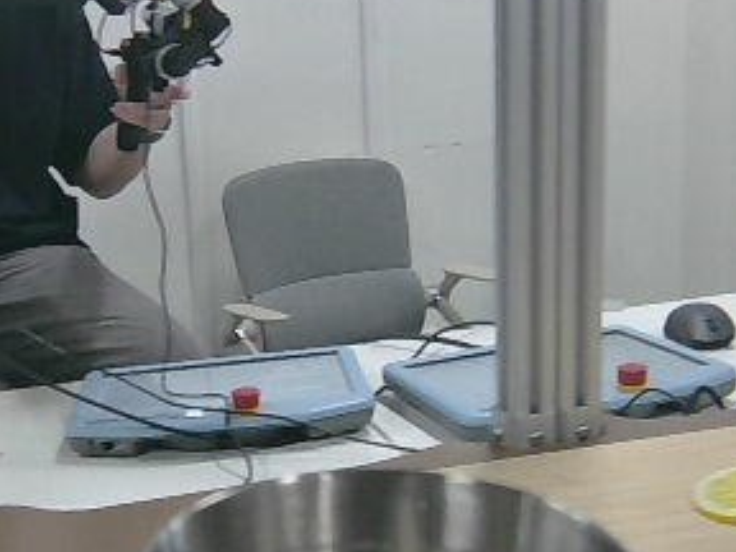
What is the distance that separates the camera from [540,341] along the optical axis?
0.742m

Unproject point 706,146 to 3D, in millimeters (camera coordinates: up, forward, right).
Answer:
(314, 3002, 826)

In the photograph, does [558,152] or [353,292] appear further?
[353,292]

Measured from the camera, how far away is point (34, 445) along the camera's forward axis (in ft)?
3.774

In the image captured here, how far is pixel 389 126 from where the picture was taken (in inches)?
108.50

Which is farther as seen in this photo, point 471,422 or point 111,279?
point 111,279

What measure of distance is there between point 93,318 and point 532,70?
3.066ft

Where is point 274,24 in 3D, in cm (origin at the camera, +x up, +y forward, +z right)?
(55.1, 262.7, -20.6)

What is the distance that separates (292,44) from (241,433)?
5.528ft

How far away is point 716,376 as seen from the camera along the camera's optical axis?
1.168m

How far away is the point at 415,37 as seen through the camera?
2.741 metres

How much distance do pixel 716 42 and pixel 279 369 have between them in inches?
78.90

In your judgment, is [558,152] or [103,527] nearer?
[103,527]

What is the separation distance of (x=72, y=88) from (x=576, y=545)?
1.566 m

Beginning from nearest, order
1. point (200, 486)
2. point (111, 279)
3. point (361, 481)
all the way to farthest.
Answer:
point (361, 481)
point (200, 486)
point (111, 279)

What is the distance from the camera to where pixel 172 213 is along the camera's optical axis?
2.621m

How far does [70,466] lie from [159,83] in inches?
18.54

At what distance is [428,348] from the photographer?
1397mm

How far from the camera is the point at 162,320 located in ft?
4.997

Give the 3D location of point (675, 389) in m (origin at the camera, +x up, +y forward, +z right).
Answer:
(-0.107, 1.135, 0.288)

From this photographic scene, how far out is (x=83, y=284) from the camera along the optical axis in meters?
1.543

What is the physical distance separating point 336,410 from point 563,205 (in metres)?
0.454

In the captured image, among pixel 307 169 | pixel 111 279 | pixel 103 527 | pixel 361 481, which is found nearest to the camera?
pixel 361 481
